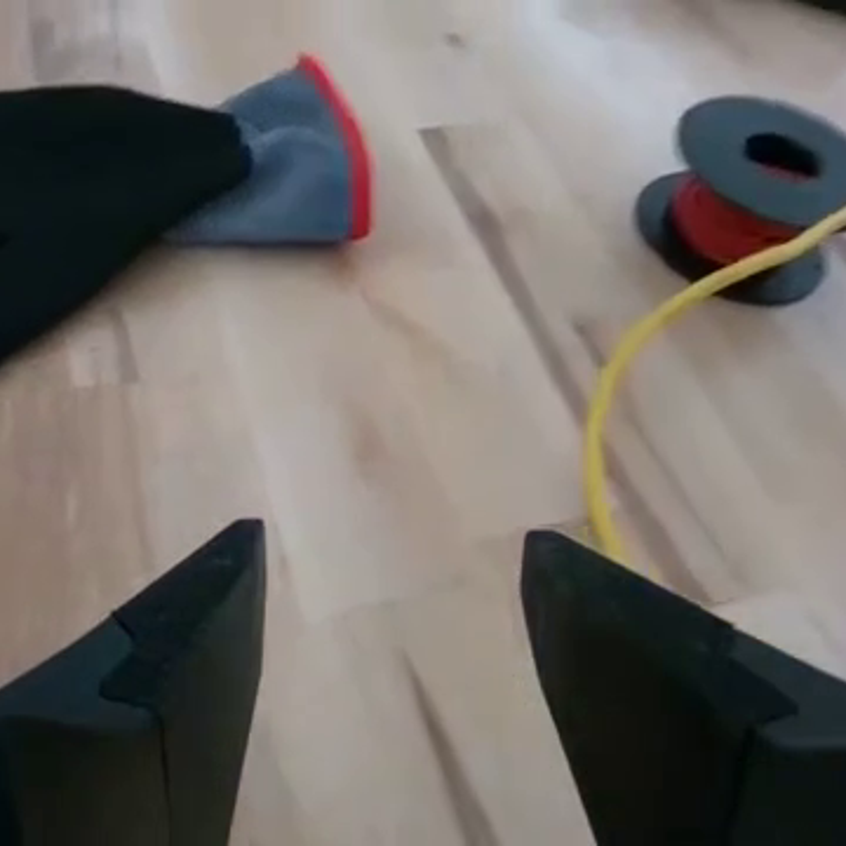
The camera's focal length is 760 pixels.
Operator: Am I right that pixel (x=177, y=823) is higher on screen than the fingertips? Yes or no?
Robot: No
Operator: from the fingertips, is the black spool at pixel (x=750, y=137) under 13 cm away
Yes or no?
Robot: No
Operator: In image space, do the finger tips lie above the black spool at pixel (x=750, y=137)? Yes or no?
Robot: No
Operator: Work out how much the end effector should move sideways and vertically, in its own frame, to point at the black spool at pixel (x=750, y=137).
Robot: 12.6 cm right, then 5.8 cm up
